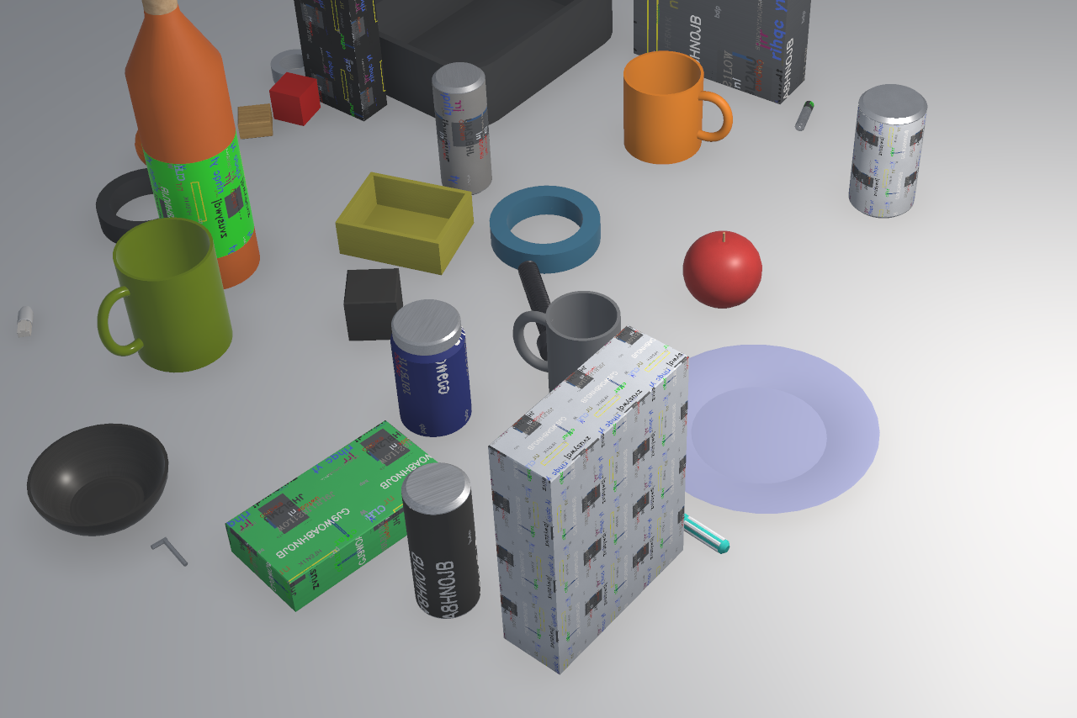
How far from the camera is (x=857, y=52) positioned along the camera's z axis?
6.409 feet

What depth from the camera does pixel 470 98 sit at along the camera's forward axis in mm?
1704

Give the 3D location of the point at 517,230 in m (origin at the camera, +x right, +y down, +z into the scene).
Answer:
(-0.022, -0.130, 1.743)

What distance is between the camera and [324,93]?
190.7 centimetres

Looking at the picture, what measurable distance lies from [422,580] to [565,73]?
77.9cm

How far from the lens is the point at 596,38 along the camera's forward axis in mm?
1968

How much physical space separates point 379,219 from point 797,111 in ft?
1.559

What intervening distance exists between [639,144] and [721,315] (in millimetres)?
260

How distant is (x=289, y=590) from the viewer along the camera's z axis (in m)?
1.379

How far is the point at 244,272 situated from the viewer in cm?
169.6

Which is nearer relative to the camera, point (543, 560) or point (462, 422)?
point (543, 560)

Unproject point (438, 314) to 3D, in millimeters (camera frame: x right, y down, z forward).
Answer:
(-86, -39, 1481)

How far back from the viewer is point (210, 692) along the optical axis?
1342mm

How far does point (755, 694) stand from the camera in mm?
1322

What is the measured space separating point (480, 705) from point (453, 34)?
3.080ft

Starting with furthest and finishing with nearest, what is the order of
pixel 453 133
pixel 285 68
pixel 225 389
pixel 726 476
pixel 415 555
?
pixel 285 68 > pixel 453 133 > pixel 225 389 > pixel 726 476 > pixel 415 555

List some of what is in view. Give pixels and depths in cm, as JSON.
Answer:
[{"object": "bottle", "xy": [191, 134], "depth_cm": 156.7}]

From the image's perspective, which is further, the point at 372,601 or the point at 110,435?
the point at 110,435
